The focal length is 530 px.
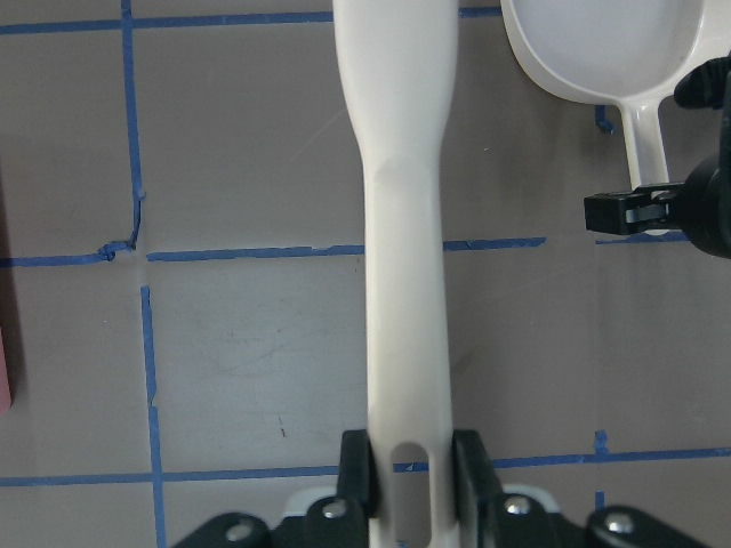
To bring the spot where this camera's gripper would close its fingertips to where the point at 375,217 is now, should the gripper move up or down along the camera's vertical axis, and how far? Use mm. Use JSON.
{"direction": "up", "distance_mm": 74}

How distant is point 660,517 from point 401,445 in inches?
23.05

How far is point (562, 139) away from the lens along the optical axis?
552 mm

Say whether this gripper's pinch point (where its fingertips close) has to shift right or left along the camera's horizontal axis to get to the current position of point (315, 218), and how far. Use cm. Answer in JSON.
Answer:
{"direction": "left", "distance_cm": 6.8}

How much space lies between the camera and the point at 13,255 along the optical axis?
0.553 m

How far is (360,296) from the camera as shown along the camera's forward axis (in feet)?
1.841

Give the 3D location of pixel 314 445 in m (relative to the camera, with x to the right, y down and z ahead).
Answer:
(-0.058, 0.183, 0.572)

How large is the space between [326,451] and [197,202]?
298 mm

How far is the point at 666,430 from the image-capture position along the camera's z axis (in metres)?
0.575

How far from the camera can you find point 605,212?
1.326 ft

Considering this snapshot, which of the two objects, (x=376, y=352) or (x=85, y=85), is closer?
(x=376, y=352)

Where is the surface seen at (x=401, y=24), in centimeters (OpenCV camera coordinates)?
(0.9, -6.9, 14.6)

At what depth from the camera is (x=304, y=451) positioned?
57.2 centimetres

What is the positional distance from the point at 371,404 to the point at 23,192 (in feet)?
1.818

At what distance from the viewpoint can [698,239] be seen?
351 mm

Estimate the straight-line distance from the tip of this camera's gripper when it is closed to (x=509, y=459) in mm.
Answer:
461

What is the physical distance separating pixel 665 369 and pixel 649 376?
1.9cm

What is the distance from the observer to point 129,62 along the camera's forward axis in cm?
54.1

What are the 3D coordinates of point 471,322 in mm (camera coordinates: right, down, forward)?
(109, 50, 564)

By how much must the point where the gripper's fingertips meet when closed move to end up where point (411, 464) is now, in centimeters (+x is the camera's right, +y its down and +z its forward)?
(-0.1, -0.8, -2.2)

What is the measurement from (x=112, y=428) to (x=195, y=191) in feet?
0.885

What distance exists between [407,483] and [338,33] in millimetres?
128

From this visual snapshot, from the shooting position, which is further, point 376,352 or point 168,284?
point 168,284

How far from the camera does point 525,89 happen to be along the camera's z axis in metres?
0.548
